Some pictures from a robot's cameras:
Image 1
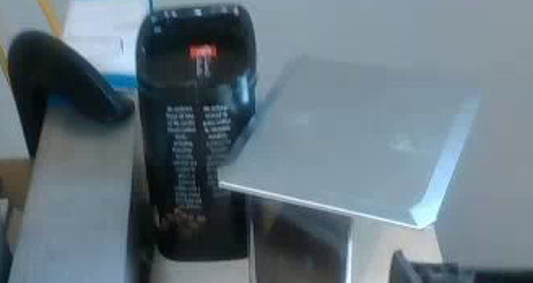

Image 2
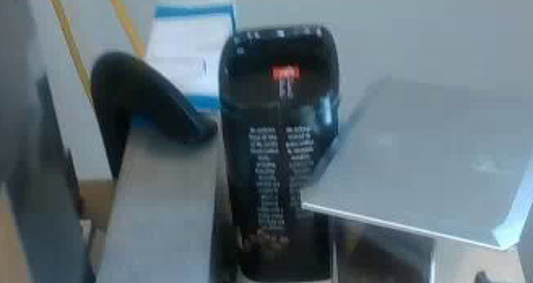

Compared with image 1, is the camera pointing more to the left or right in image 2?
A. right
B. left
B. left
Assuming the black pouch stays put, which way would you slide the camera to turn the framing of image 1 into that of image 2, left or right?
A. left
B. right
A. left
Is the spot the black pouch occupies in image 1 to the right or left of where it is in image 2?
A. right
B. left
B. left
